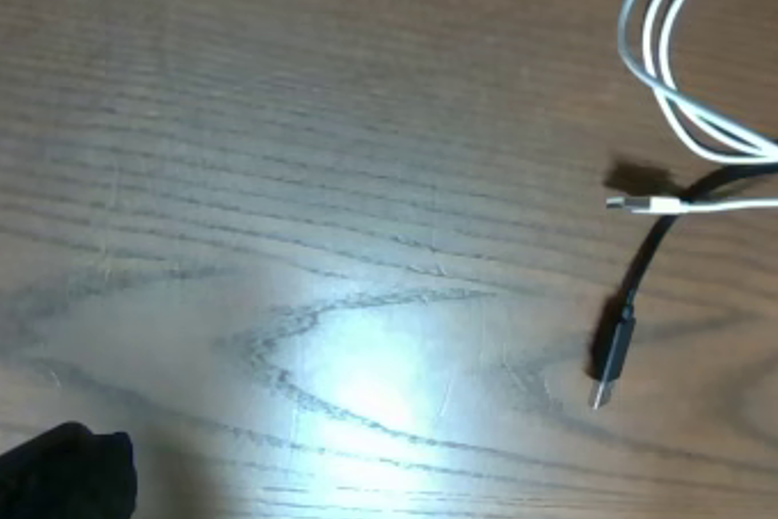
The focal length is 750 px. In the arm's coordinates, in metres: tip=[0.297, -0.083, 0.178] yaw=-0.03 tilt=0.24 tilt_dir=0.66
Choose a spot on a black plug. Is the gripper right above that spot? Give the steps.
Black plug: pixel (616, 323)
Where the gripper would land: (377, 146)
Offset right in the image: about 0.096 m
Offset up in the image: about -0.077 m
Image right, in the arm's axes = (cos(yaw), sin(yaw)) = (cos(-0.03), sin(-0.03)) = (1.000, -0.030)
Image up, in the arm's axes = (-sin(yaw), cos(yaw)) = (0.030, 1.000)
Move = offset right * image right + offset up * image up = 0.096 * (1.000, -0.030) + (-0.077) * (0.030, 1.000) = (0.094, -0.080) m
Target = tip + move = (0.297, -0.083) + (0.094, -0.080) = (0.391, -0.163) m
Length of the move = sqrt(0.094^2 + (-0.080)^2) = 0.123 m
Lined up (within 0.02 m)? 0.123 >= 0.02, so no
